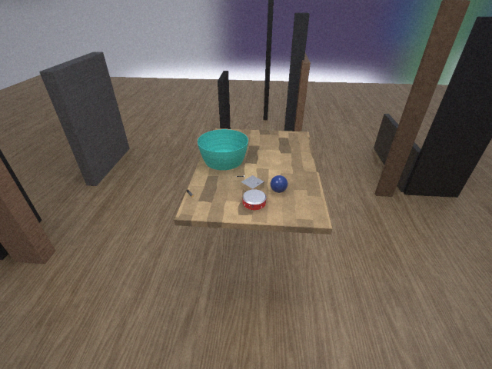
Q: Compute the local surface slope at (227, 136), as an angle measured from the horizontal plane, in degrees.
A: Roughly 79°.
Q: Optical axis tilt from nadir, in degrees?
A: Roughly 54°.
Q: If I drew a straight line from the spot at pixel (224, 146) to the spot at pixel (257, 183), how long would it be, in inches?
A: Roughly 13.5 in.
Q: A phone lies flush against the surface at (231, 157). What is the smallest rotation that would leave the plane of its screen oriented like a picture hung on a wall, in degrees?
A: Roughly 11°.
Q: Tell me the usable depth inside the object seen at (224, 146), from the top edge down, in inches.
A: Roughly 3.8 in.
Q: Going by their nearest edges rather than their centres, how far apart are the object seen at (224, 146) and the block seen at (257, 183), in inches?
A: Roughly 4.3 in.
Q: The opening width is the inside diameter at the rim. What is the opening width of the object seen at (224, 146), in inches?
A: Roughly 8.5 in.
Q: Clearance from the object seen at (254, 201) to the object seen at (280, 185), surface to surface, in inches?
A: Roughly 1.8 in.
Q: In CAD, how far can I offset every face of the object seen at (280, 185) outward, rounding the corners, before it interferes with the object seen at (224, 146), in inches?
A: Roughly 7.4 in.
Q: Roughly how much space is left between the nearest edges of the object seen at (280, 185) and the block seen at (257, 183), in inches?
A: Roughly 1.0 in.
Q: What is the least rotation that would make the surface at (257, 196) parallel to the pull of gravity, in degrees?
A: Roughly 90°.
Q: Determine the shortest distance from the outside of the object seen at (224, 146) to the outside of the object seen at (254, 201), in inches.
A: Roughly 7.5 in.
